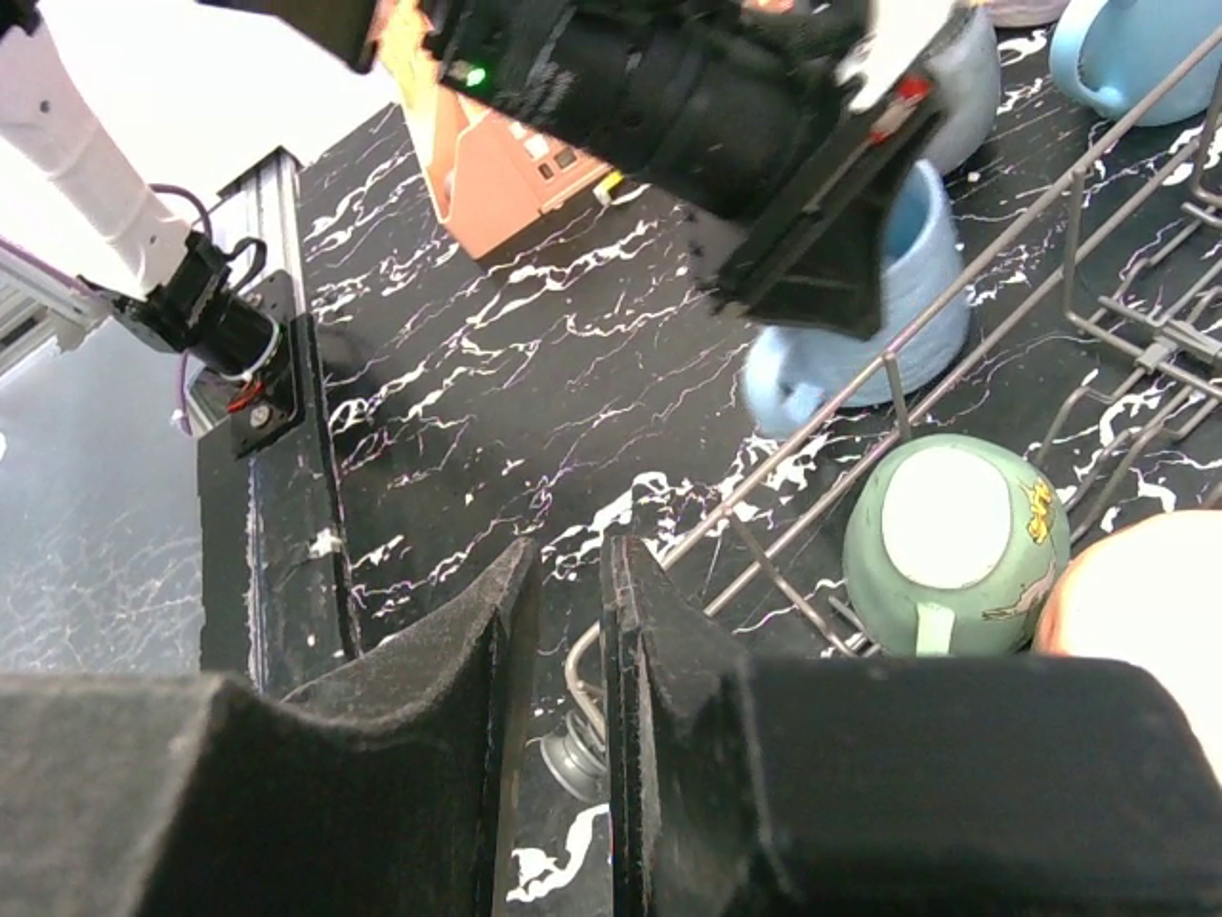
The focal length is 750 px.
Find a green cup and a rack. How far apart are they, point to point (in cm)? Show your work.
Green cup: pixel (957, 539), depth ≈ 25.6 cm
Rack: pixel (1169, 344), depth ≈ 32.0 cm
Difference in the image plane ≈ 14.4 cm
Depth difference = 32.0 − 25.6 = 6.4 cm
Distance = √(difference in the image plane² + depth difference²) = √(14.4² + 6.4²) = 15.8 cm
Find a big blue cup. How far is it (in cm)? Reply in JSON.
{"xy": [795, 367], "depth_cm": 33.3}
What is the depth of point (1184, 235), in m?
0.342
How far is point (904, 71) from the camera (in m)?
0.204
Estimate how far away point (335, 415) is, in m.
0.570
